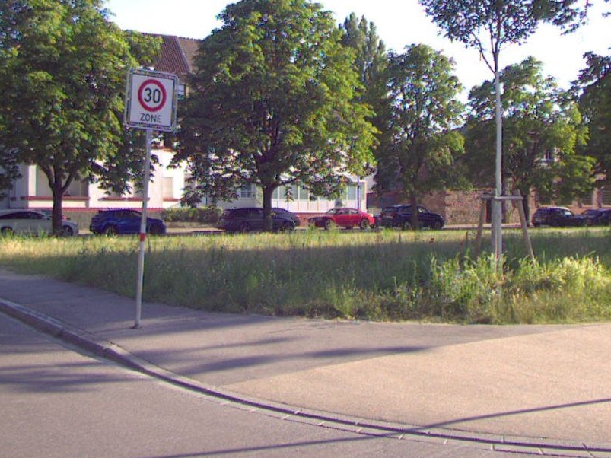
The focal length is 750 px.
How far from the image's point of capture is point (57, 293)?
36.6 ft

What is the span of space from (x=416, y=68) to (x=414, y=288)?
35203mm

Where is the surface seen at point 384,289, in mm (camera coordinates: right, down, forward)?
(1068, 794, 10513)

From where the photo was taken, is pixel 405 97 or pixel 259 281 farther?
pixel 405 97

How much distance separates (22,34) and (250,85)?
45.1 ft

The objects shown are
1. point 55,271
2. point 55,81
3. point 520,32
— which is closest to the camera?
point 520,32

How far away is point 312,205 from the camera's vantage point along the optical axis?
56537 mm

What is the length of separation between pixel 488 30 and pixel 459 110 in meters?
33.0

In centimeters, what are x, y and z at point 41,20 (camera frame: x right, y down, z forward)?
(-1058, -800, 2890)

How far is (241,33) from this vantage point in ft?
114

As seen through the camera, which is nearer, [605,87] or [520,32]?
[520,32]

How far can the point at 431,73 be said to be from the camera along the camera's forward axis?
42865mm

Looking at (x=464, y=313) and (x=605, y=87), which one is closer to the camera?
(x=464, y=313)

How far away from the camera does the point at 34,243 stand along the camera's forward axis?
21022 mm

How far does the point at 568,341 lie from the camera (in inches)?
314

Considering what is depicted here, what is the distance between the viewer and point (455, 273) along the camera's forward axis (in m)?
10.6

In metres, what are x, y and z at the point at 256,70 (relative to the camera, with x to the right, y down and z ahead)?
(-2.46, -7.45, 36.31)

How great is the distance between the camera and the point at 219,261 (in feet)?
43.9

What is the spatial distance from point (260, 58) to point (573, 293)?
90.6ft

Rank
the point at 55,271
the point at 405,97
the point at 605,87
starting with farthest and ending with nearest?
1. the point at 405,97
2. the point at 605,87
3. the point at 55,271

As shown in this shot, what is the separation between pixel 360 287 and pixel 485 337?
2766 mm

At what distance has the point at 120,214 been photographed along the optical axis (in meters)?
37.6

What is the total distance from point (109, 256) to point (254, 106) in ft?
95.6
